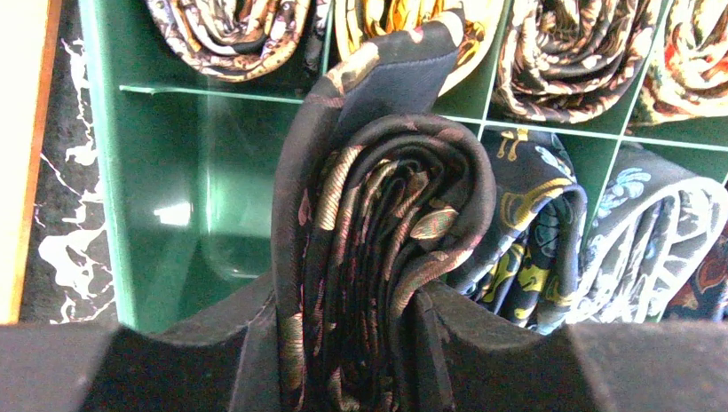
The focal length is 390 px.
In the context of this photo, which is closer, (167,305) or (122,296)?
(122,296)

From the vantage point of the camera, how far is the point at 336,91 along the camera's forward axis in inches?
3.12

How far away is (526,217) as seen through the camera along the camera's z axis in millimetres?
127

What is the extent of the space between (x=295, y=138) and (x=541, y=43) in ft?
0.363

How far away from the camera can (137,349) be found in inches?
1.54

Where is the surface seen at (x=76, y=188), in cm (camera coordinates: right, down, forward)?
(-14.6, -0.9, 19.1)

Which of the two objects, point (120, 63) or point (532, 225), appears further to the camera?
point (532, 225)

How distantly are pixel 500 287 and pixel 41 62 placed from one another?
223mm

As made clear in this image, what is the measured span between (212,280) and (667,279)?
0.227 meters

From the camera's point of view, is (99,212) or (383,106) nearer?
(383,106)

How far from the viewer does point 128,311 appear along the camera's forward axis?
0.129 m

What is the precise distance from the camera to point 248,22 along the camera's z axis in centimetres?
13.3

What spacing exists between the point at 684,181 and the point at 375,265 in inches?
5.22

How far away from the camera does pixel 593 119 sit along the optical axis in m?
0.154

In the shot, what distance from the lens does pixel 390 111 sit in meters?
0.096

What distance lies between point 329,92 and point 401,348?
64mm

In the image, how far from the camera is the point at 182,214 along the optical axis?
0.173 metres

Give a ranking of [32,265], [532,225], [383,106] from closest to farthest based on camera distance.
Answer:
1. [383,106]
2. [532,225]
3. [32,265]

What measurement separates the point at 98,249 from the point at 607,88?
9.90 inches

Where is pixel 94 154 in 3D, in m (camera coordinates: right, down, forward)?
(-0.134, -0.025, 0.187)

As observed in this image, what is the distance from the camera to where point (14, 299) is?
18.6 cm

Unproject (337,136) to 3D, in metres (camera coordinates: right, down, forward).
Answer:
(-0.006, -0.016, 0.088)

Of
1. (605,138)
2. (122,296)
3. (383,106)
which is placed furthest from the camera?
(605,138)
